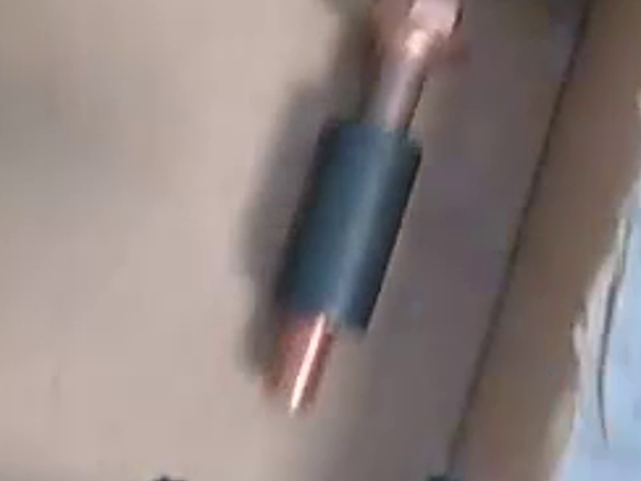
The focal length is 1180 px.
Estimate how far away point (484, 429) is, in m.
0.20
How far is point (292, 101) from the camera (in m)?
0.21
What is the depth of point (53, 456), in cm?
20.9
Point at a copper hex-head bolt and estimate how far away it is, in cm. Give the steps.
Position in the image: (369, 153)
Edge pixels: (314, 181), (402, 208)
Span in the image = √((402 − 314)² + (208 − 181)²) = 92 px
Physical span ≈ 1.5 cm
Distance = focal length × physical span ÷ span in the image = 1180 × 1.5 ÷ 92 = 19.2 cm
